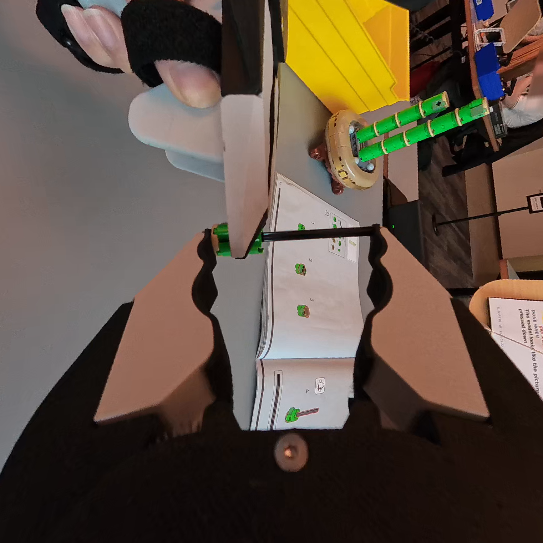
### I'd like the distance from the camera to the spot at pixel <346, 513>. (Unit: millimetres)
45 millimetres.

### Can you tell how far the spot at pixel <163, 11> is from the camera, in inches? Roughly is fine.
4 inches.

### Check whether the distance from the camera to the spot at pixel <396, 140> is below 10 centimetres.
No.

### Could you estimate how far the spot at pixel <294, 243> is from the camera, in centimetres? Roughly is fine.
32 centimetres.

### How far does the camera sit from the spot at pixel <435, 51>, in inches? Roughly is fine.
122 inches.

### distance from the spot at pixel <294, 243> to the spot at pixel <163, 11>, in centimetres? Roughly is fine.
24 centimetres.

